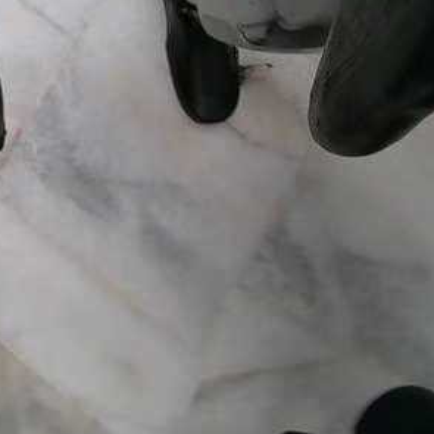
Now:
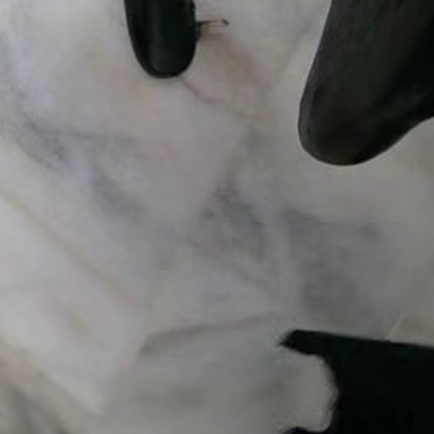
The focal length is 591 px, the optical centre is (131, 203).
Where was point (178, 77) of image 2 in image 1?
[224, 122]
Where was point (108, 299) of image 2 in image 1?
[159, 346]
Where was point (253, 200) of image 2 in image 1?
[303, 243]
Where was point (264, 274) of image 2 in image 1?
[316, 317]
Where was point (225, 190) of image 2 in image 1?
[275, 233]
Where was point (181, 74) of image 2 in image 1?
[227, 119]
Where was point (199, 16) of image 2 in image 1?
[242, 61]
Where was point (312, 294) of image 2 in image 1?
[366, 336]
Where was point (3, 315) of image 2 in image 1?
[56, 364]
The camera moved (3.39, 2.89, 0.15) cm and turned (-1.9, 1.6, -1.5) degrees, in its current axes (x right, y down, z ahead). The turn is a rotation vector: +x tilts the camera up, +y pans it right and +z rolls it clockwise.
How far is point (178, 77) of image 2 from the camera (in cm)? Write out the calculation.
Match in image 1: (224, 122)
Lens distortion: small
With the camera's turn undone = (224, 122) rotated by (1.9, -1.6, 1.5) degrees = (210, 105)
Shift in x = 210 − 178 = 32 px
Pixels from centre = 210 − 131 = 79 px
Depth = (focal length × move right − pixels from centre × move ahead) ÷ shift = (591 × 3.39 − 79 × 0.15) ÷ 32 = (2003.49 − 11.85) ÷ 32 = 1991.64 ÷ 32 = 62.2 cm
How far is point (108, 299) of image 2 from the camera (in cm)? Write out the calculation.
Match in image 1: (159, 346)
Lens distortion: small
With the camera's turn undone = (159, 346) rotated by (1.9, -1.6, 1.5) degrees = (139, 326)
Shift in x = 139 − 108 = 31 px
Pixels from centre = 139 − 131 = 8 px
Depth = (focal length × move right − pixels from centre × move ahead) ÷ shift = (591 × 3.39 − 8 × 0.15) ÷ 31 = (2003.49 − 1.2) ÷ 31 = 2002.29 ÷ 31 = 64.6 cm
